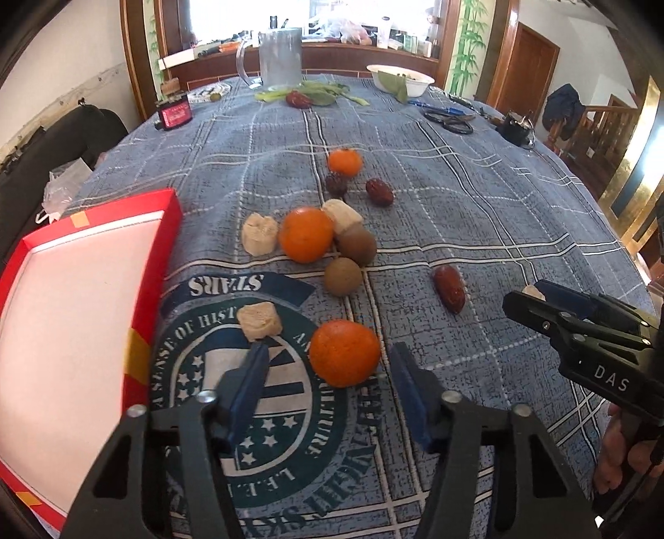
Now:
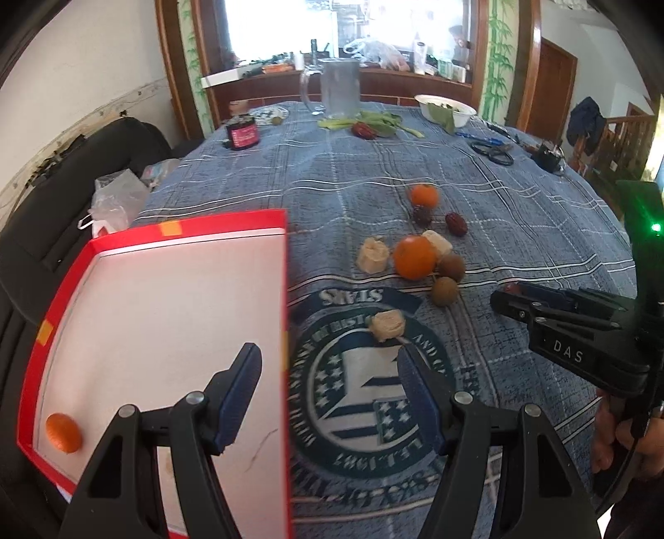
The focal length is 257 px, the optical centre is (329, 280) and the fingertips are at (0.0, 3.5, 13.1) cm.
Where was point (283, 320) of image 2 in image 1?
[134, 316]
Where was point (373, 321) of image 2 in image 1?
[239, 316]
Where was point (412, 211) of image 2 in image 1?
[326, 179]
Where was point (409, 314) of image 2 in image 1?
[293, 306]
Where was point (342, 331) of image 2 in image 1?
[210, 327]
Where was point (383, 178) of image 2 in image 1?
[302, 146]
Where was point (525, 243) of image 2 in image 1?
[475, 216]
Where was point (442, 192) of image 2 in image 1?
[371, 158]
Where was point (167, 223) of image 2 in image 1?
[77, 214]
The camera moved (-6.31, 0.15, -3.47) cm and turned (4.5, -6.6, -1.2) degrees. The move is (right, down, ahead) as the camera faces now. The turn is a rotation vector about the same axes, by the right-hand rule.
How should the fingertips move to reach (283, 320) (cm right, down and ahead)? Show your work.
In image 1: (134, 316)
Lens distortion: too large to triangulate
Depth by eye ~ 14.8 cm
Right of the camera = (x - centre x) * depth / focal length = (283 - 329) * 14.8 / 257 = -2.6 cm
Down from the camera = (y - centre y) * depth / focal length = (320 - 280) * 14.8 / 257 = 2.3 cm
Offset = (right, down, depth) - fingertips = (-2.6, 2.3, 14.8) - (0.0, 3.5, 13.1) = (-2.6, -1.2, 1.7) cm
Is that point where the fingertips would close? no
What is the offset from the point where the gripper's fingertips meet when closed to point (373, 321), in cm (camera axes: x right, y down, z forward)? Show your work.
In image 1: (239, 316)
Lens distortion: small
Without the rotation = (239, 316) rotated by (-4.5, 6.6, 1.2) degrees = (269, 334)
Parallax in x = 269 - 373 = -104 px
Pixels from centre = 269 - 329 = -60 px
Depth = (focal length * move right - pixels from centre * move ahead) / parallax = (257 * (-6.31) - (-60) * (-3.47)) / (-104) = (-1621.67 - 208.2) / (-104) = -1829.87 / (-104) = 17.6 cm
Right of the camera = (x - centre x) * depth / focal length = (373 - 329) * 17.6 / 257 = 3.0 cm
Down from the camera = (y - centre y) * depth / focal length = (321 - 280) * 17.6 / 257 = 2.8 cm
Offset = (right, down, depth) - fingertips = (3.0, 2.8, 17.6) - (0.0, 3.5, 13.1) = (3.0, -0.7, 4.5) cm
Is that point where the fingertips would close? no
